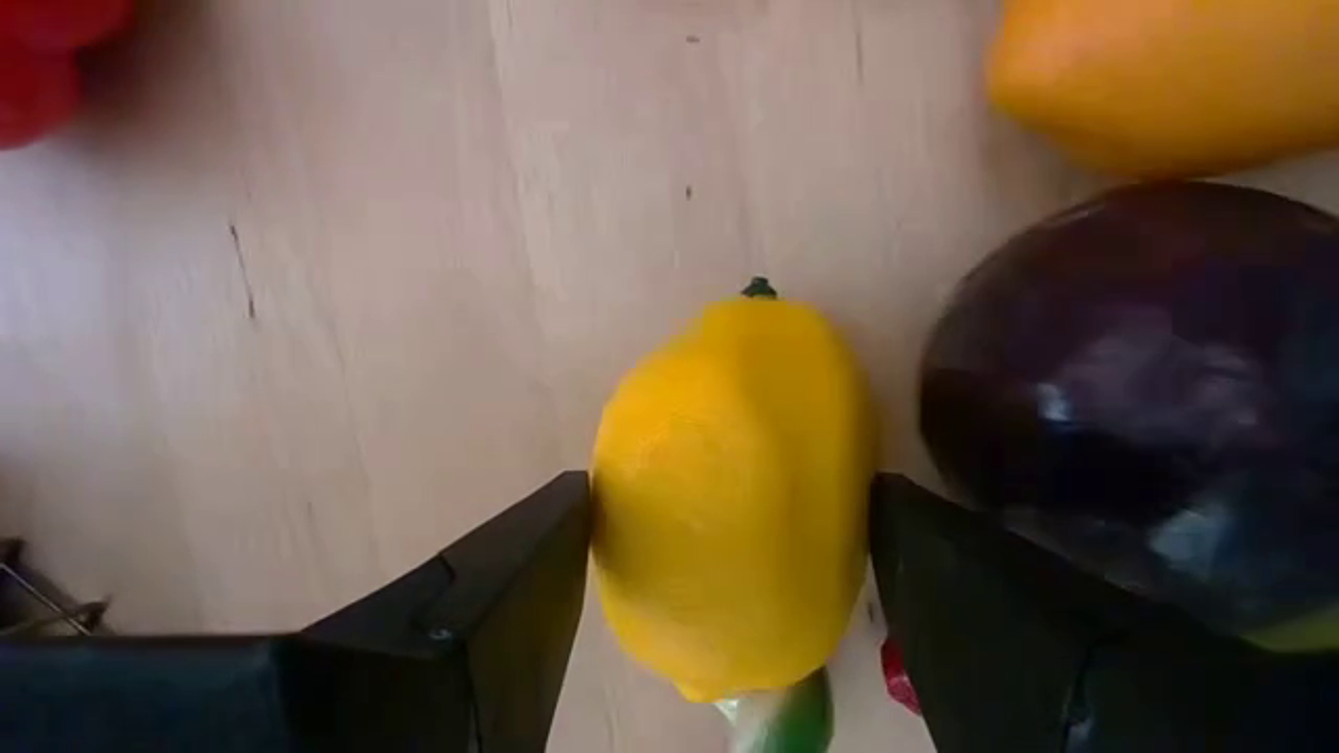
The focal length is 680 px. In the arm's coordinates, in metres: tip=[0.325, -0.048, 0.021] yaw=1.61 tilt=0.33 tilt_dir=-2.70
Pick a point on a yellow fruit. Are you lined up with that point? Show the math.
Yellow fruit: at (731, 503)
Where the gripper would land: (738, 501)
Gap right in the image ≈ 0.000 m
Gap up in the image ≈ 0.003 m
Image right, in the arm's axes = (cos(yaw), sin(yaw)) = (cos(1.61), sin(1.61)) = (-0.039, 0.999)
Image up, in the arm's axes = (-sin(yaw), cos(yaw)) = (-0.999, -0.039)
Move = gap right * image right + gap up * image up = 0.000 * (-0.039, 0.999) + 0.003 * (-0.999, -0.039) = (-0.003, 0.000) m
Target = tip + move = (0.325, -0.048) + (-0.003, 0.000) = (0.322, -0.048) m
Length of the move = sqrt((-0.003)^2 + 0.000^2) = 0.003 m
Lined up (within 0.02 m)? 0.003 < 0.02, so yes
